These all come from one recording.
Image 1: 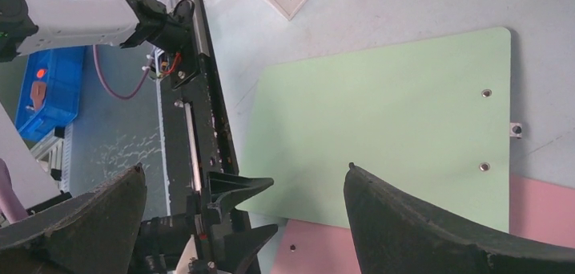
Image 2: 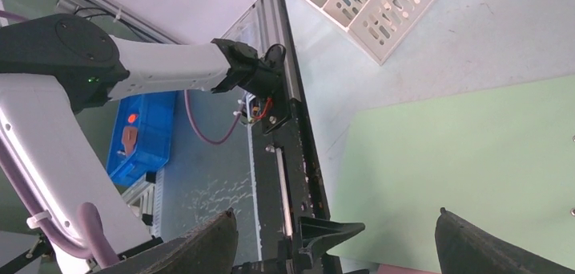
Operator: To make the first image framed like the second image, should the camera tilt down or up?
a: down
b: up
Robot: b
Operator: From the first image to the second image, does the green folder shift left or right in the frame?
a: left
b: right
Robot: b
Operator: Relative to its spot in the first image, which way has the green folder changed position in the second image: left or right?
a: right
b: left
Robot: a
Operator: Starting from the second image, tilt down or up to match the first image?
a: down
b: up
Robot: a
